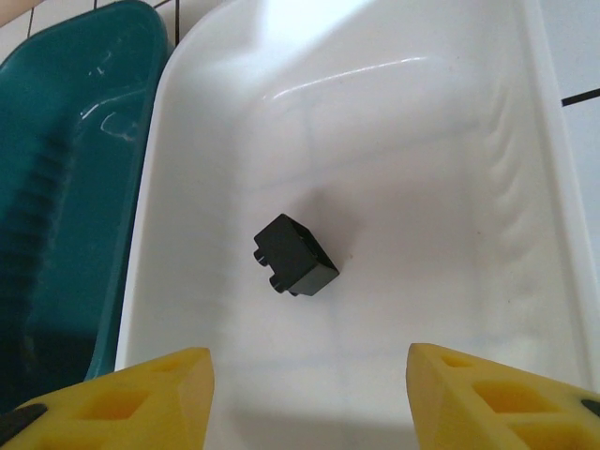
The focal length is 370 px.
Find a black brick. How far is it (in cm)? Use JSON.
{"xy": [296, 255], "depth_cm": 16.6}
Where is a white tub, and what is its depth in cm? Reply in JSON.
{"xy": [487, 187], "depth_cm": 16.9}
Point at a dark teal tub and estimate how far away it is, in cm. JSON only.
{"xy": [67, 169], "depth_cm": 29.3}
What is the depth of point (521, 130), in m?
0.130
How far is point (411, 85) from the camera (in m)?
0.198
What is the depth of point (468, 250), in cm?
16.7
